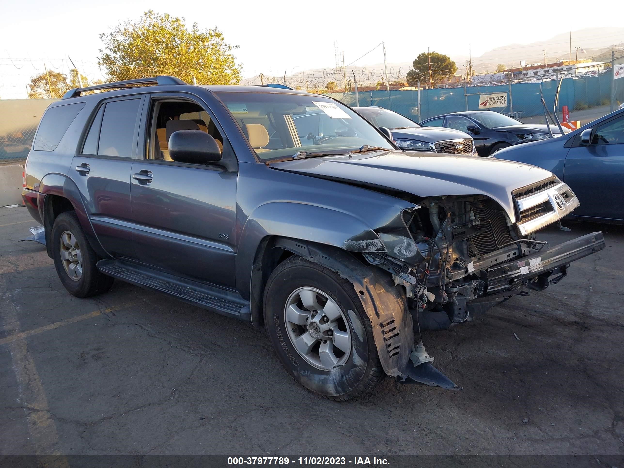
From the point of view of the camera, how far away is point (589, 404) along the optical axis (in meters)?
2.78

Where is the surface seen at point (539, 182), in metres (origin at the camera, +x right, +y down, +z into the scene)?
(1.48, -0.33, 3.18)

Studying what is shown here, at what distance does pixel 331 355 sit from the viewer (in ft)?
9.54

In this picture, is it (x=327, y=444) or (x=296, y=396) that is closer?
(x=327, y=444)

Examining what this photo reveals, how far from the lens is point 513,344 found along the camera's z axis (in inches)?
139

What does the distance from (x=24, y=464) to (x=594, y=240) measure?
12.4 ft

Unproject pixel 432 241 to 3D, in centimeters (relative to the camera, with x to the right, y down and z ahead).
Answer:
(69, 4, 280)

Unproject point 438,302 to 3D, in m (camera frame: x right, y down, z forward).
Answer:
(0.71, 0.38, 2.72)

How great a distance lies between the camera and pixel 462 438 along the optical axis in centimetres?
256

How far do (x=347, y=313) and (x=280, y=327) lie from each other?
0.55 meters

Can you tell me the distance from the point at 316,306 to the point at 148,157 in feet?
6.55

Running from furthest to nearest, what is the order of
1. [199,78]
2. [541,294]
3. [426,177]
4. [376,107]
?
[199,78] → [376,107] → [541,294] → [426,177]

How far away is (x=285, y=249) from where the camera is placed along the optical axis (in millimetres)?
3000

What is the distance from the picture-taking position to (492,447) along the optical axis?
247cm

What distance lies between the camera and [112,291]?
5188 millimetres

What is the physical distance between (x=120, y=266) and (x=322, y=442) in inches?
106

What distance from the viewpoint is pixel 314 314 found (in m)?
2.96

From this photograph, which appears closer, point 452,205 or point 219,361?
point 452,205

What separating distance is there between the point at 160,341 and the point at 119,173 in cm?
144

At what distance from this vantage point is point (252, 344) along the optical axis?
381cm

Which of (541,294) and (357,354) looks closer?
(357,354)

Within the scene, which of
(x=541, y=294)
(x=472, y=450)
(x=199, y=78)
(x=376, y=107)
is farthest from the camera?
(x=199, y=78)

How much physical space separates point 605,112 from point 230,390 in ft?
85.9
